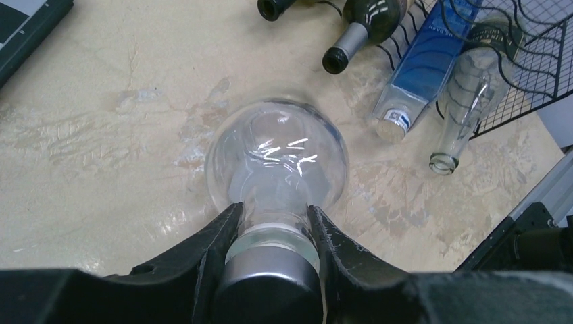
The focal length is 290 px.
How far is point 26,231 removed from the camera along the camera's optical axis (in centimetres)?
22.8

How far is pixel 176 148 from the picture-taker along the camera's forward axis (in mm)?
289

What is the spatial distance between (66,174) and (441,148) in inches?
15.53

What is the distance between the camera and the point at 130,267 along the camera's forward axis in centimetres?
24.5

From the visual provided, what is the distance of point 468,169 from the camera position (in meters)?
0.433

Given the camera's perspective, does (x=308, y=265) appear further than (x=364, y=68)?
No

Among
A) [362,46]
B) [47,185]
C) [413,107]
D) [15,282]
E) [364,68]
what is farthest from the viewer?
[364,68]

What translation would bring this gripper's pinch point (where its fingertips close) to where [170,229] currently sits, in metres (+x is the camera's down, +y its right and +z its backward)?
(0.035, -0.103, -0.117)

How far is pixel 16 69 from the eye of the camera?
248mm

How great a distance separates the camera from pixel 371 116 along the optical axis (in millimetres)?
395

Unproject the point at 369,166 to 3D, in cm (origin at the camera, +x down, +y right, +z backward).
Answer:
(0.2, 9.9, -36.8)

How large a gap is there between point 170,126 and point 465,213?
15.63 inches

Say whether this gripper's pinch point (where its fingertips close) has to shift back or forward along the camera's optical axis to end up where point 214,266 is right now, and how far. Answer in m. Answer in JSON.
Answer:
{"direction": "back", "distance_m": 0.072}

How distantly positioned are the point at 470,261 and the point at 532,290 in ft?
1.371

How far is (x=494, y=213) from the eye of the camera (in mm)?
425

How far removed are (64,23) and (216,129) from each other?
0.181 m

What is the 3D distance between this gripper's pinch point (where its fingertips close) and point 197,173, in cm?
16.5

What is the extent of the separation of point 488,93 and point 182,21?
0.404m

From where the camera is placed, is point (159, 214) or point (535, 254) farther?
point (535, 254)

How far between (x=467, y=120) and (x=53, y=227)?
0.459 m

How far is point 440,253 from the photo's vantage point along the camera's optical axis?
14.45 inches

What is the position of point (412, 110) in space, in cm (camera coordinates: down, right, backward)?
(-6.2, 13.8, -32.9)

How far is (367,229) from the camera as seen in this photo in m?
0.340

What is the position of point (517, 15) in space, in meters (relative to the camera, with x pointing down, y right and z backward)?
(-0.223, 0.340, -0.430)

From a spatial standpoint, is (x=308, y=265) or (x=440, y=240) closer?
(x=308, y=265)

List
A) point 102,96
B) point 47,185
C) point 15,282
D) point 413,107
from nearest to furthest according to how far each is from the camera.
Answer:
1. point 15,282
2. point 47,185
3. point 102,96
4. point 413,107

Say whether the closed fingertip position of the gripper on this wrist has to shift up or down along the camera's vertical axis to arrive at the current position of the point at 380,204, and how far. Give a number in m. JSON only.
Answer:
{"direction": "down", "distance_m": 0.025}
